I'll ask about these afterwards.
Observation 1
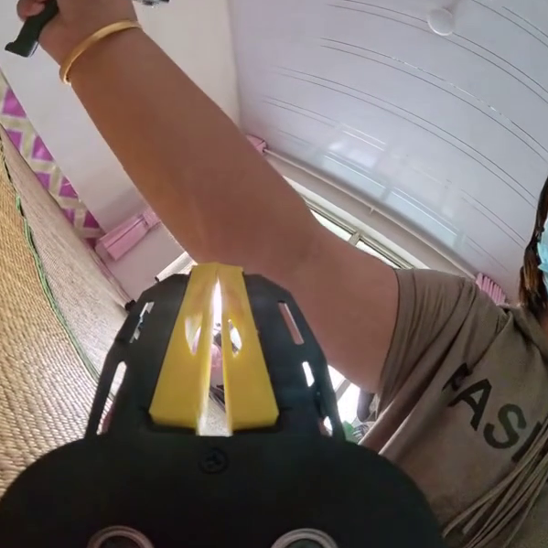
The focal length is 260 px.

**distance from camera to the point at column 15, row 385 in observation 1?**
6.6 in

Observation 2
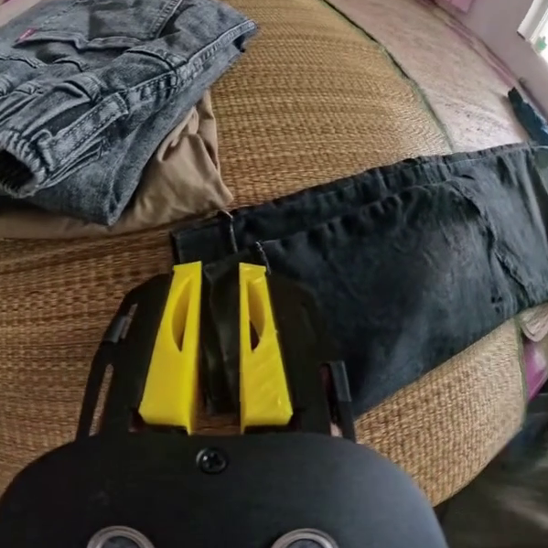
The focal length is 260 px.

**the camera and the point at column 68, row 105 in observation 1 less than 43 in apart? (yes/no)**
no

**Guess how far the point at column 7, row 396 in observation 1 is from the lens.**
5.7 in

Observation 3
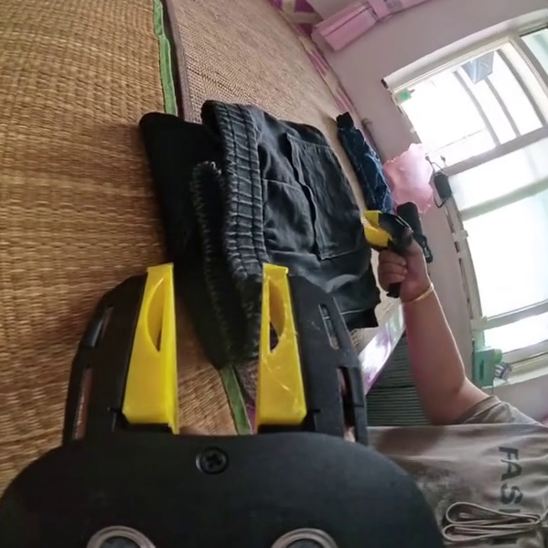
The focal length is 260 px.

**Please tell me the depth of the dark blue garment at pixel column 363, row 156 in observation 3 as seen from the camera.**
43.9 in

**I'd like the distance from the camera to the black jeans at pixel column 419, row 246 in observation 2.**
15.0 in

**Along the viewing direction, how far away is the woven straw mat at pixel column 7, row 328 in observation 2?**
9.2 in

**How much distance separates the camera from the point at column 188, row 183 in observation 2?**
10.9 in

